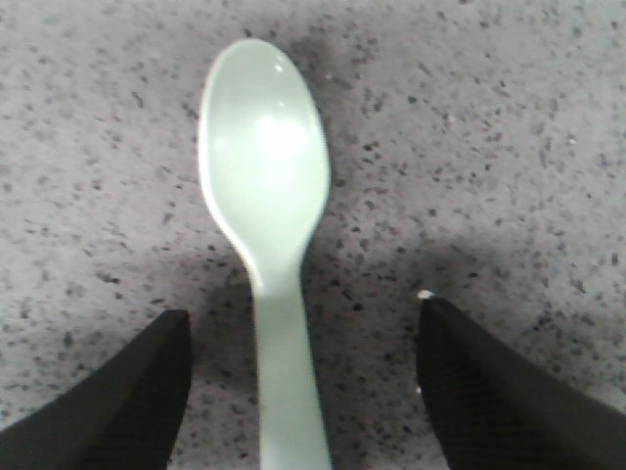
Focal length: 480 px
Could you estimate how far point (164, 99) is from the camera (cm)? 13.4 cm
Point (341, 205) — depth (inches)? 5.2 in
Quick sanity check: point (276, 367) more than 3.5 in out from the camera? Yes
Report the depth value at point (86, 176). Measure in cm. 13.3 cm
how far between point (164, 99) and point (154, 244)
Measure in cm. 4.0 cm
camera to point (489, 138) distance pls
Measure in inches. 5.2 in
